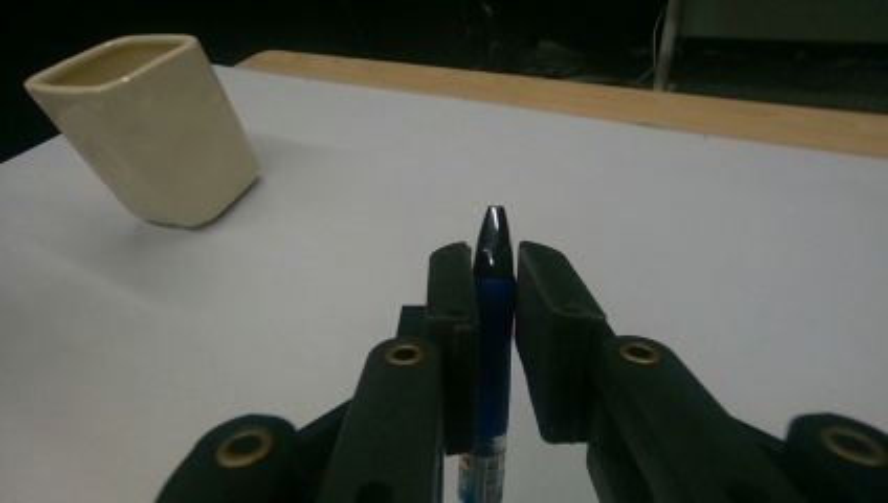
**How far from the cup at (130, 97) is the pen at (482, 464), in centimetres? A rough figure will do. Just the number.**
28

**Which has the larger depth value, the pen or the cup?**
cup

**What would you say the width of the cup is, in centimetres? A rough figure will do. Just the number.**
10

